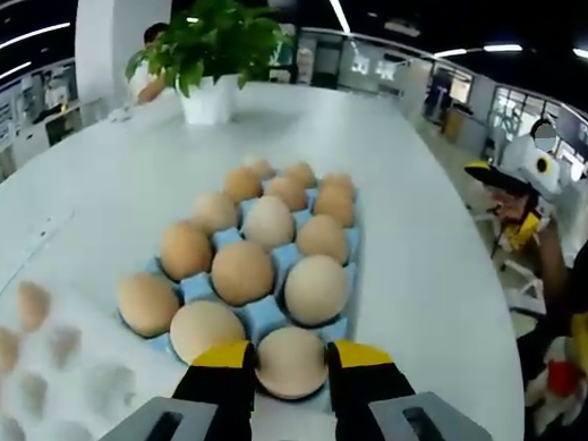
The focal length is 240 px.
Prompt: What's the depth to point <456, 155>?
A. 1.67m B. 7.29m C. 3.49m
Response: C

Prompt: I'm trying to figure out if the egg seen at <291, 362> or point <470, 218> is closer to the camera. Which?
A. the egg seen at <291, 362> B. point <470, 218>
Response: A

Prompt: From where this photo was taken, how far away is point <314, 366>?
A. 0.09m B. 0.05m
Response: A

